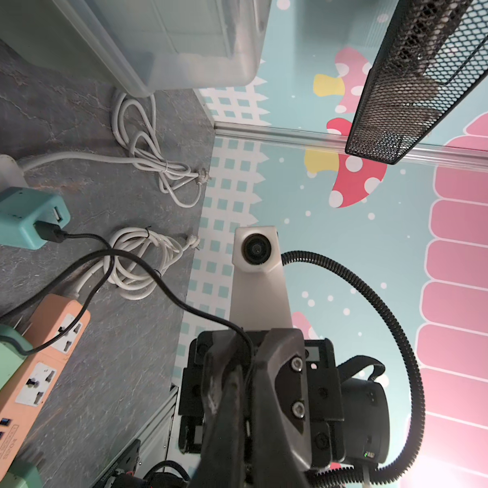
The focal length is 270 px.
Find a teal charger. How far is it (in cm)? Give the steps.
Position in the image: (3, 219)
Edge pixels: (15, 246), (23, 187)
Size in pixels = sqrt((23 - 15)^2 + (246 - 187)^2) = 60 px
Real size ≈ 4.5 cm
Distance = focal length * real size / size in pixels = 270 * 4.5 / 60 = 20.2 cm
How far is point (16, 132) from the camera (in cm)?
24.8
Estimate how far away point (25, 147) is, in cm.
25.8
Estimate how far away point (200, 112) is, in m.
0.670
